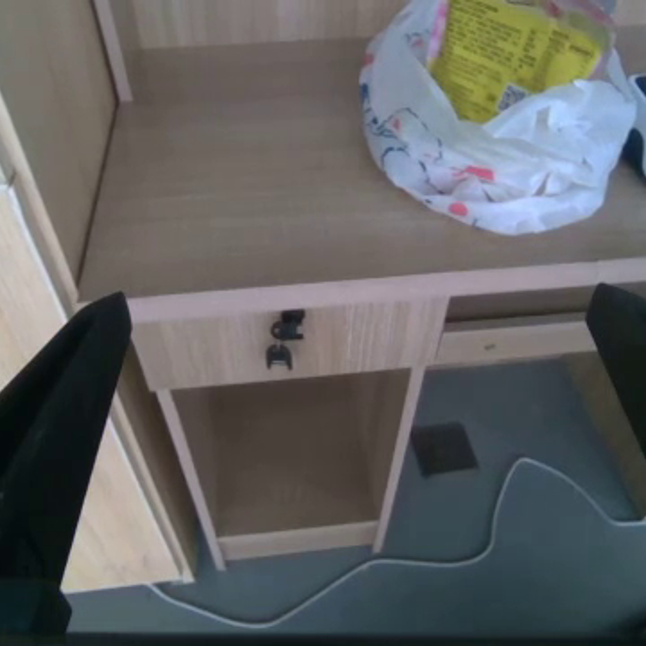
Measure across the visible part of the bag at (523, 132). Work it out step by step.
True size ≈ 24.5 cm
Endpoints: (360, 82), (615, 161)
Size in the image = √((615 − 360)² + (161 − 82)²) = 267 px
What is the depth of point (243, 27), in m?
0.741
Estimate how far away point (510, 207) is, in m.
0.509
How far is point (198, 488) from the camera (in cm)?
77.8
